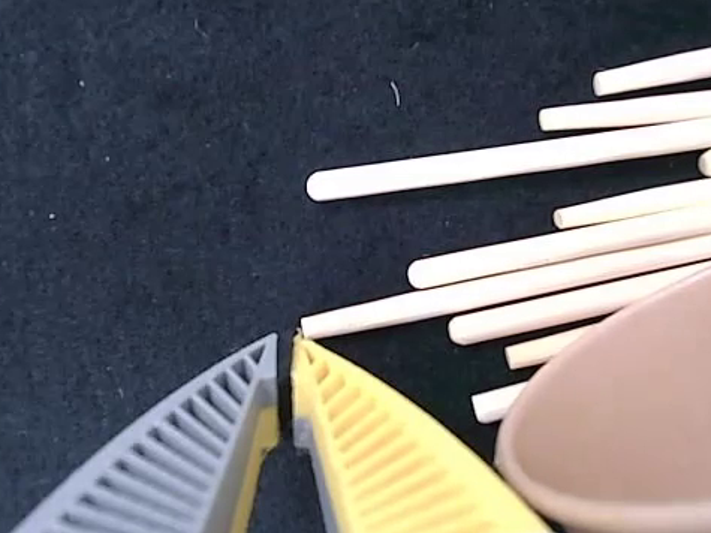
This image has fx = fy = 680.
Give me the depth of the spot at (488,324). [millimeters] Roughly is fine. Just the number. 130
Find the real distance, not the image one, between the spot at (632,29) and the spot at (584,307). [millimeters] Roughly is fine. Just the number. 57
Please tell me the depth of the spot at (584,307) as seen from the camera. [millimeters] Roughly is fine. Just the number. 129
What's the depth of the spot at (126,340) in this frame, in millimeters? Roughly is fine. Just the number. 133
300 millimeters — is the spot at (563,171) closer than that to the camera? yes
